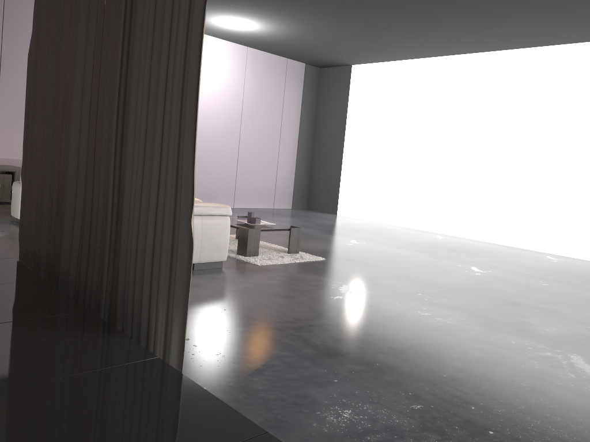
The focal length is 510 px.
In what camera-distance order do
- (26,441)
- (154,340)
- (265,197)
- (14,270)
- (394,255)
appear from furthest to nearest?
(265,197)
(394,255)
(14,270)
(154,340)
(26,441)

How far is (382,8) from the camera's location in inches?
254

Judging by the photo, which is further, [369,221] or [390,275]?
[369,221]

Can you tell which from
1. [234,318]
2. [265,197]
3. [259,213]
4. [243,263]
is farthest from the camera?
[265,197]

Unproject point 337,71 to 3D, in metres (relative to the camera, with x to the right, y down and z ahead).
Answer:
(0.88, -2.55, 10.41)

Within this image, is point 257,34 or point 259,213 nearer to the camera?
point 257,34

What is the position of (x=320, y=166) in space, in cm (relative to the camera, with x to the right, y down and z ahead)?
(53, -61, 1071)

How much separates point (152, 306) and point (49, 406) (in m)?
0.71

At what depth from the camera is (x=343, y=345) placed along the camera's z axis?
2705 mm

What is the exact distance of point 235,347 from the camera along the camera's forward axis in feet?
8.26

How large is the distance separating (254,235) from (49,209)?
92.4 inches

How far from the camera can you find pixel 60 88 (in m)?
2.66

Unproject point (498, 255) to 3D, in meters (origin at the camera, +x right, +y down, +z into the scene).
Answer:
(2.63, 0.78, 6.61)

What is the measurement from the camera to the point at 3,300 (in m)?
1.96

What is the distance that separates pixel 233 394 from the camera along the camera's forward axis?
202 cm

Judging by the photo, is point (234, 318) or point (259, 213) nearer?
point (234, 318)

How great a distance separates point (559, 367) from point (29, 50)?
346 centimetres

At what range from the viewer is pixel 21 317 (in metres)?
1.80

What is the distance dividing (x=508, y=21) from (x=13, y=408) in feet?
22.5

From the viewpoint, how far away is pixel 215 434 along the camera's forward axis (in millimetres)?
1160

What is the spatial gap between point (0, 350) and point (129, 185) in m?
0.79

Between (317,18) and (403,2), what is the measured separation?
143 centimetres

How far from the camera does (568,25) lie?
642 cm
